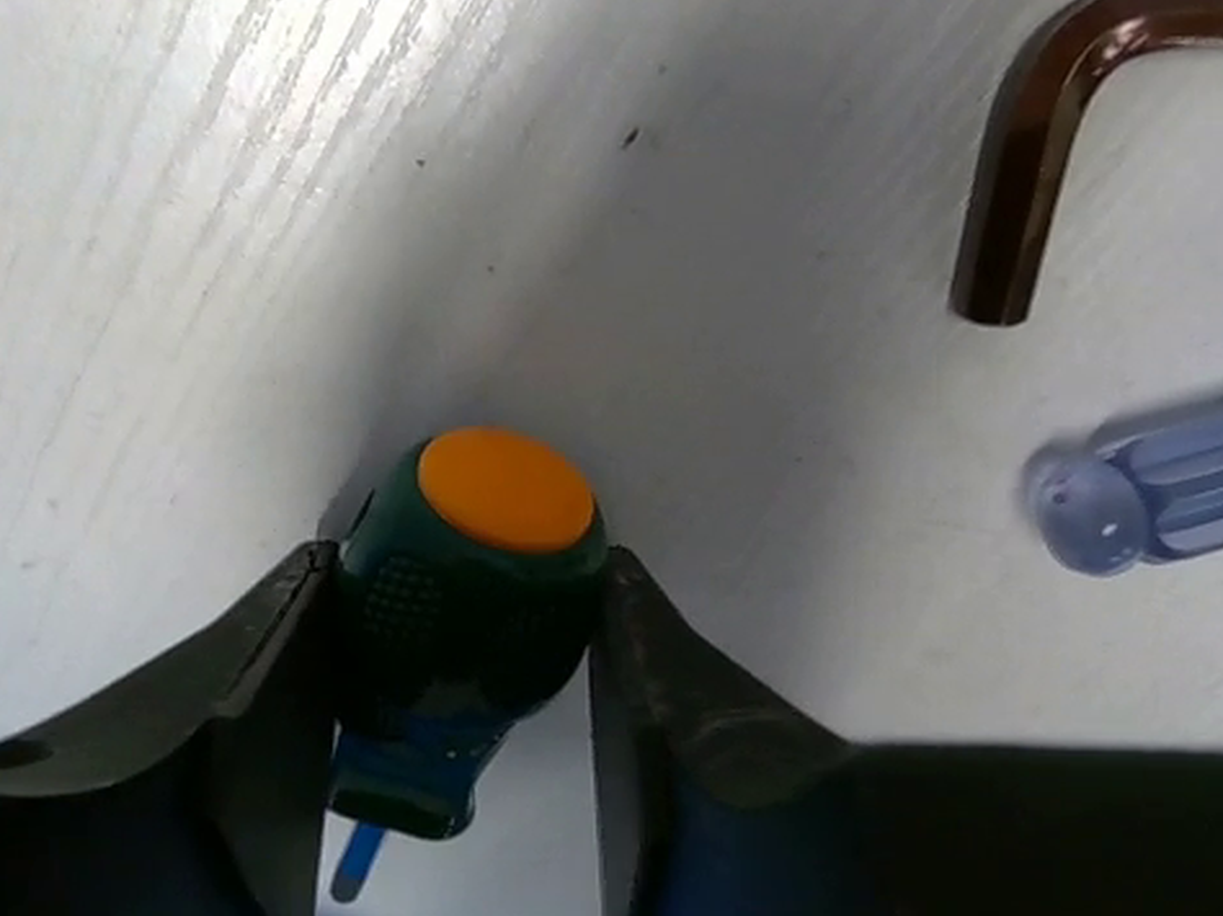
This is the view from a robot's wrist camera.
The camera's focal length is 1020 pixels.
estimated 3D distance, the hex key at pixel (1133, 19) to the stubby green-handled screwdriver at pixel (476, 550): 95 mm.
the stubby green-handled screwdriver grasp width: 30 mm.
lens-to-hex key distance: 110 mm.
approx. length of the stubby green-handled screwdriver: 55 mm.
